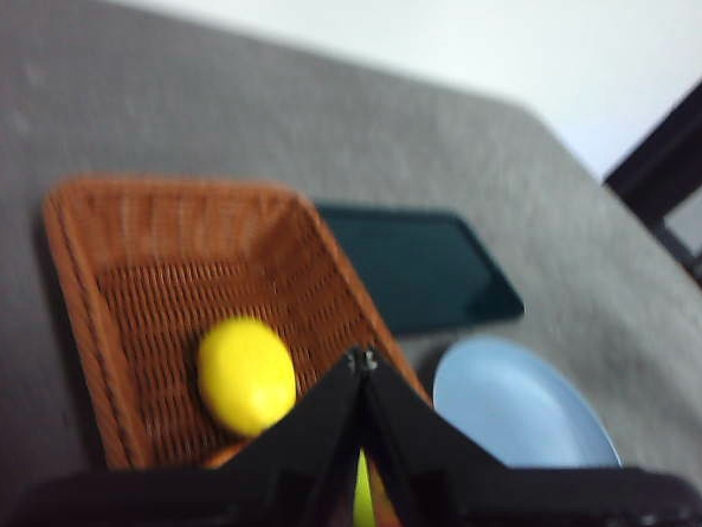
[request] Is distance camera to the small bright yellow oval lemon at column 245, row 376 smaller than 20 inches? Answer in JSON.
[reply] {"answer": true}
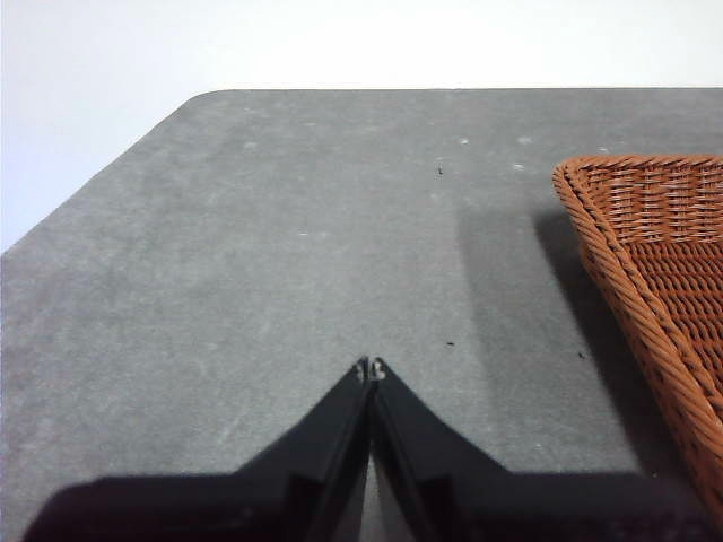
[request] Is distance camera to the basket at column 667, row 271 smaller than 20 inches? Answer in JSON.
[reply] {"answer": true}
